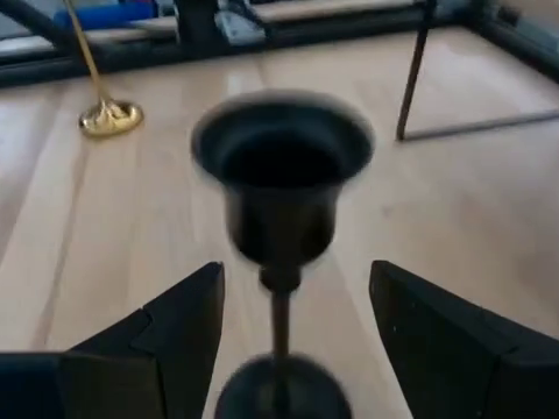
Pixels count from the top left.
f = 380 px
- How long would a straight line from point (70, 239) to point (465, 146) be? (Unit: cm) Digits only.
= 36.5
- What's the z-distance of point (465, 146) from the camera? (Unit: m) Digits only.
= 0.367
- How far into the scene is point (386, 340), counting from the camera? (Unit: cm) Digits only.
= 9.5
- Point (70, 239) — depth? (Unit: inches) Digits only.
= 11.7
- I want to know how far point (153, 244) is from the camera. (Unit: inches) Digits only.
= 11.3
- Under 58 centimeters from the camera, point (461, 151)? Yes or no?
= Yes.
